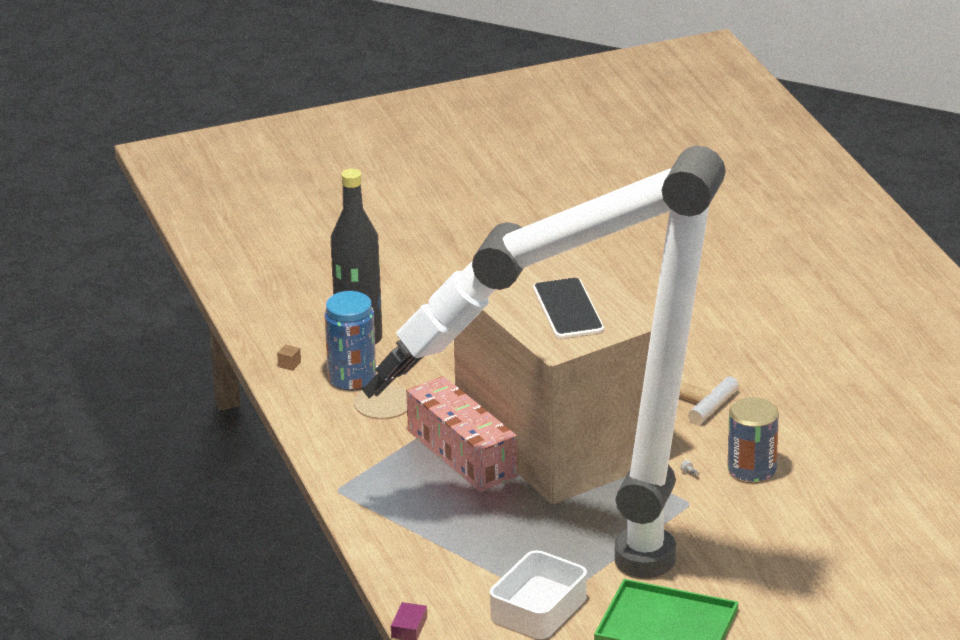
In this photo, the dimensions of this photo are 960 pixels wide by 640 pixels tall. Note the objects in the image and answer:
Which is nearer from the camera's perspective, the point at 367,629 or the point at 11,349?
the point at 367,629

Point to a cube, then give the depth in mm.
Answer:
(289, 357), 4945 mm

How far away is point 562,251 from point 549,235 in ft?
0.103

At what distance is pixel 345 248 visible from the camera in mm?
4910

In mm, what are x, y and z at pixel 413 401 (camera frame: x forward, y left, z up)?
(4758, 101, -124)

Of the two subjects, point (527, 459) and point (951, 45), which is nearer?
point (527, 459)

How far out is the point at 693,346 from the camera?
4.993 metres

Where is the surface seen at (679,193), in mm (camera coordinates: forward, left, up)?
(4126, -263, 167)

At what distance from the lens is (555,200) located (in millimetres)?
5393

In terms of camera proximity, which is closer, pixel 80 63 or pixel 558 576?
pixel 558 576

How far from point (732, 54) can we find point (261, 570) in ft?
4.251

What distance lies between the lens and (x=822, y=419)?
4.811m

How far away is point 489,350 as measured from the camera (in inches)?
183.52

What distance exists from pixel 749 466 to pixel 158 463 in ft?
5.514

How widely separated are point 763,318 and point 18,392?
1797 mm

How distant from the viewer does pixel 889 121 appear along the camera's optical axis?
23.211 ft

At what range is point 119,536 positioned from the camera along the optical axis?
19.007ft

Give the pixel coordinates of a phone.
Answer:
(568, 308)

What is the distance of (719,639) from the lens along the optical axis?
170.64 inches
